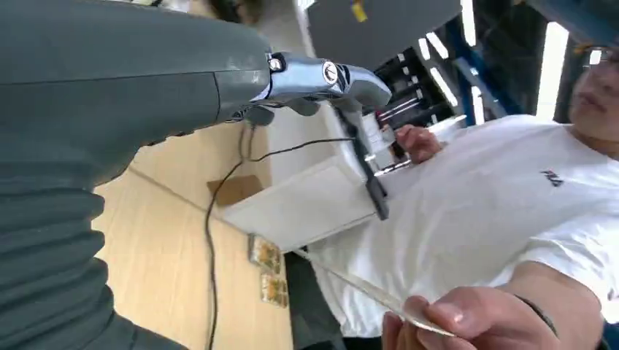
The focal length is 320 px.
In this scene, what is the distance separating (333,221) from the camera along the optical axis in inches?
24.84

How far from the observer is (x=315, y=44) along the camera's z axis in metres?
0.661

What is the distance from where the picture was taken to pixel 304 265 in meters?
0.757

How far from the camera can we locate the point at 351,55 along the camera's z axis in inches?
24.29

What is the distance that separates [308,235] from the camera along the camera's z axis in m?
0.660

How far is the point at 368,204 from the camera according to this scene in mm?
597
